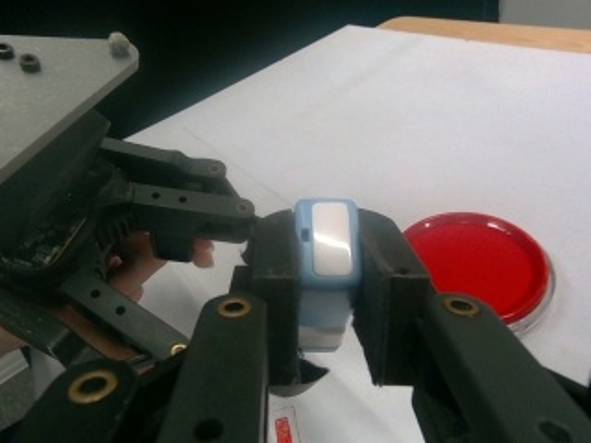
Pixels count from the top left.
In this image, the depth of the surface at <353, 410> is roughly 7.1 inches.
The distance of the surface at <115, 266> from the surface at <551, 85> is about 14.2 inches.
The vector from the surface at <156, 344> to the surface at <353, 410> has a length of 4.0 inches.
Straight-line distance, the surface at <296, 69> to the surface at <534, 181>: 13.0 inches.
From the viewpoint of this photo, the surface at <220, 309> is 2.7 inches away.
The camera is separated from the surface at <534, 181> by 10.2 inches.
